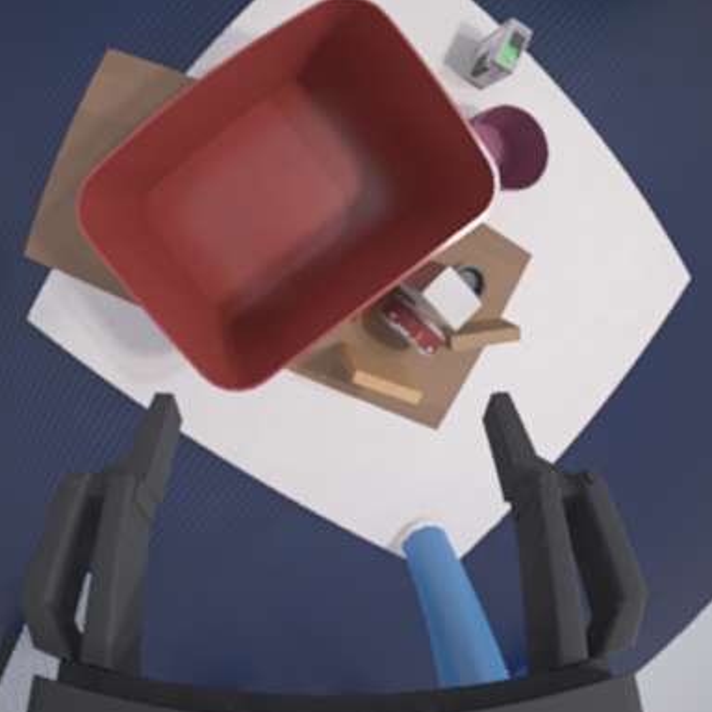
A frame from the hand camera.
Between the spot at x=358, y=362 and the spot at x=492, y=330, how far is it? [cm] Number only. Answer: 18.4
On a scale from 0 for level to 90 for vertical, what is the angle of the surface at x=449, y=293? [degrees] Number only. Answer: 0
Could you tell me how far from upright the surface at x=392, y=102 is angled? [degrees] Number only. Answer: 0
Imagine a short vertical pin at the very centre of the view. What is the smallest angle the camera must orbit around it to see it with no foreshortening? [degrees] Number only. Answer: 69
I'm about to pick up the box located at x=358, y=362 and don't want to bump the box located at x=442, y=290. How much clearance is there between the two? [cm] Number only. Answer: 8.3
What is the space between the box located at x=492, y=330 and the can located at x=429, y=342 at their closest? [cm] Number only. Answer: 0.8
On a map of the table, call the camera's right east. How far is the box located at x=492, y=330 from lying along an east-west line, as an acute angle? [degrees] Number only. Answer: 6
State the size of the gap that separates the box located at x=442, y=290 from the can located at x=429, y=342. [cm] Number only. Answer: 0.9
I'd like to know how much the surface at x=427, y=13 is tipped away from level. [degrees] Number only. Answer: 0
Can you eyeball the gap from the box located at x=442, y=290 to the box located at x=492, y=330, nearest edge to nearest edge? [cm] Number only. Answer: 4.3
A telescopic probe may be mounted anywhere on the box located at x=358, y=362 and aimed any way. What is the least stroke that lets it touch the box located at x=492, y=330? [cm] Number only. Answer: 6.4
